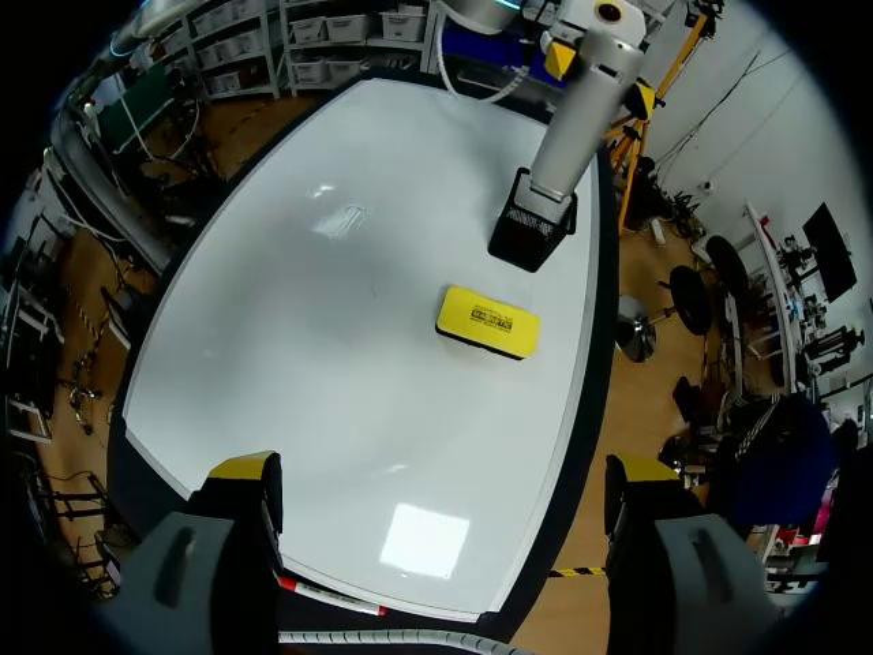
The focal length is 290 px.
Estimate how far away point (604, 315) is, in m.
0.36
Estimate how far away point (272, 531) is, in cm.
6.4
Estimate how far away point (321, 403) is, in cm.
27.6
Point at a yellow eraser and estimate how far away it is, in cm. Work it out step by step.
Position in the image: (474, 319)
Edges: (442, 308), (536, 341)
Apparent size = sqrt((536 - 442)^2 + (341 - 308)^2) = 100 px
Physical size: about 10.8 cm
Distance = focal length * physical size / apparent size = 290 * 10.8 / 100 = 31.3 cm
